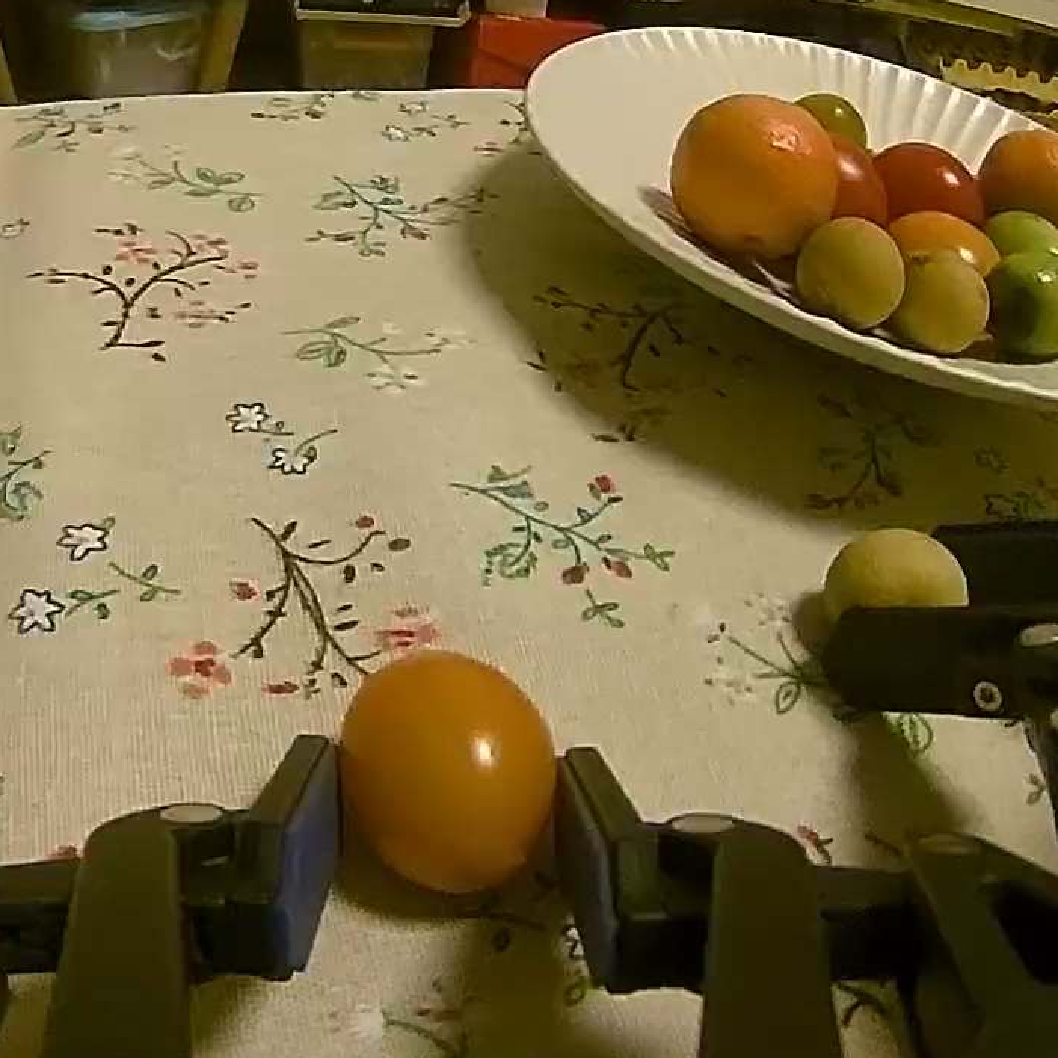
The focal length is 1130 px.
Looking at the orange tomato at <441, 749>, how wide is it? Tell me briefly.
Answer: Around 3.0 cm, I'd say.
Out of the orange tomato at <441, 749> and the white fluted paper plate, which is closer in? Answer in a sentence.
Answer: That would be the orange tomato.
